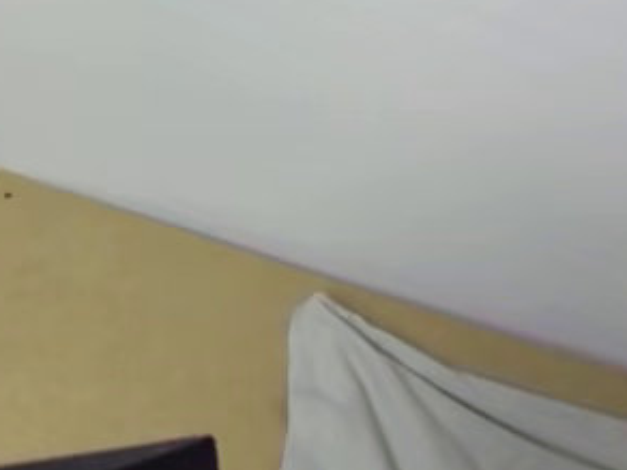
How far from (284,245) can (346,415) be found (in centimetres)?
15.7

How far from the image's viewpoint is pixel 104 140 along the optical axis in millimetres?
566

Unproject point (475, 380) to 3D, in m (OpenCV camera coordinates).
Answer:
(0.126, 0.115, 0.566)

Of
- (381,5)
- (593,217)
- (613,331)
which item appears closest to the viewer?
(381,5)

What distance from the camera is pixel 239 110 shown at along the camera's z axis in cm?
53.2

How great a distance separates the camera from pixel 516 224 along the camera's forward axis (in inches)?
21.92

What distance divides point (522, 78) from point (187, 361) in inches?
11.89

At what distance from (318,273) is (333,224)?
1.97 inches

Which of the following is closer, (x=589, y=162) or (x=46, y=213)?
(x=589, y=162)

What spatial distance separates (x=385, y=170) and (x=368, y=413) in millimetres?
177

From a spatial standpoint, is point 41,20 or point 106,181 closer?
point 41,20

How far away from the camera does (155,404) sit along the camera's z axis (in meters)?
0.479

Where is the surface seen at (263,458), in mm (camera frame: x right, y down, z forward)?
(-36, 145, 471)

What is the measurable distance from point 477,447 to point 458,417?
0.028m

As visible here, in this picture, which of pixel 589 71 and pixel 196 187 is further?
pixel 196 187

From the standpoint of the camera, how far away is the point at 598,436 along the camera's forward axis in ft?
1.819

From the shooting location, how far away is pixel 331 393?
52.3 cm

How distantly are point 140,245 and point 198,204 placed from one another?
57 millimetres

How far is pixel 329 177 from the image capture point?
55.7cm

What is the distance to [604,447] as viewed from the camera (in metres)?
0.548

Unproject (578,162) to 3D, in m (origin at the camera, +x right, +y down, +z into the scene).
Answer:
(0.191, -0.054, 0.513)

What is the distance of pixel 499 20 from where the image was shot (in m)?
0.459

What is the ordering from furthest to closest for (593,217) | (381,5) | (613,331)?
(613,331) > (593,217) > (381,5)
